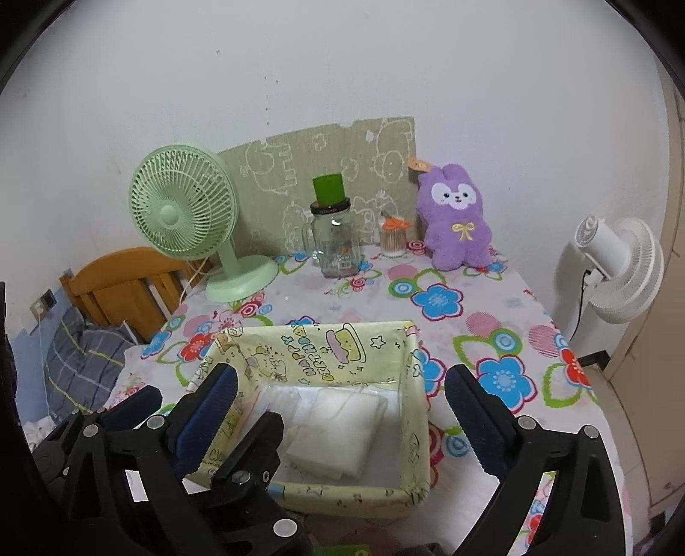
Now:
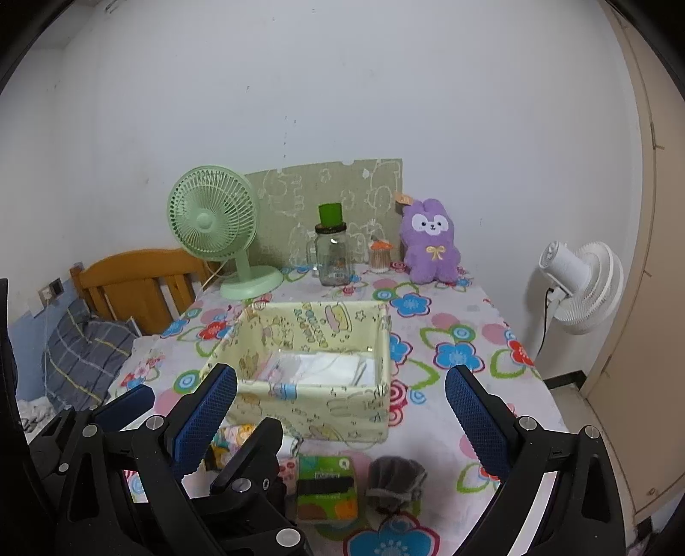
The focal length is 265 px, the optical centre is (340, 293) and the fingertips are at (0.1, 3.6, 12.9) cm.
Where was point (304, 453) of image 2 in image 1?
[315, 537]
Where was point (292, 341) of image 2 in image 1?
[285, 373]
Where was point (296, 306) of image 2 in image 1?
[285, 331]
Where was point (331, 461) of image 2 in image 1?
[346, 551]
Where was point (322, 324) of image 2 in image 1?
[323, 353]
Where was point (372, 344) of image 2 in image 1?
[395, 375]
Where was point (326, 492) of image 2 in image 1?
out of view
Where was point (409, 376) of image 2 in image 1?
[444, 414]
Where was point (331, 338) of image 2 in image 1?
[337, 370]
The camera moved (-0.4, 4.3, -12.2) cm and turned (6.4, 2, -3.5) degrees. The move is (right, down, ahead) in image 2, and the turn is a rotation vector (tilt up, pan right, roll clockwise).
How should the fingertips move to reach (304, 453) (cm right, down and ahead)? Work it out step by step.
Same point in image 1: (315, 537)
Lens distortion: too large to triangulate
Estimated depth ≈ 25.7 cm
Right of the camera ≈ -4.0 cm
Down from the camera ≈ 18.2 cm
From the fingertips = (right, down, depth) - fingertips = (-4.0, 18.2, 25.7) - (0.1, 3.6, 12.9) = (-4.1, 14.6, 12.8) cm
Between the fingers? no
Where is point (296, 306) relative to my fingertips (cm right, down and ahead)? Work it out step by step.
Same point in image 1: (285, 331)
Lens distortion: small
Corrected for the turn = (285, 331) rotated by (-6.4, -2, 3.5) degrees = (271, 358)
Disparity in y = 358 - 306 = 52 px
Pixels from centre = 358 - 293 = 65 px
Depth = (focal length * move down - pixels from centre * move ahead) / disparity = (265 * 4.3 - 65 * (-12.2)) / 52 = (1139.5 - (-793)) / 52 = 1932.5 / 52 = 37.2 cm
Right of the camera = (x - centre x) * depth / focal length = (296 - 340) * 37.2 / 265 = -6.2 cm
Down from the camera = (y - centre y) * depth / focal length = (306 - 293) * 37.2 / 265 = 1.8 cm
From the fingertips = (right, down, depth) - fingertips = (-6.2, 1.8, 37.2) - (0.1, 3.6, 12.9) = (-6.3, -1.8, 24.3) cm
Between the fingers? no
